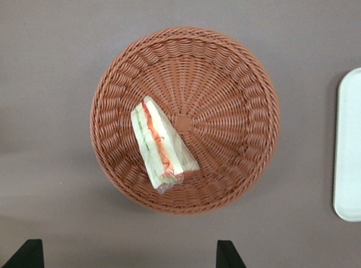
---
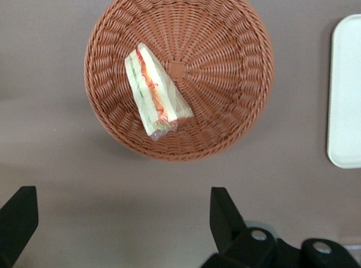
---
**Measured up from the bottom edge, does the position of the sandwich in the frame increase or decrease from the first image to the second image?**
increase

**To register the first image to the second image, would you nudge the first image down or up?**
up

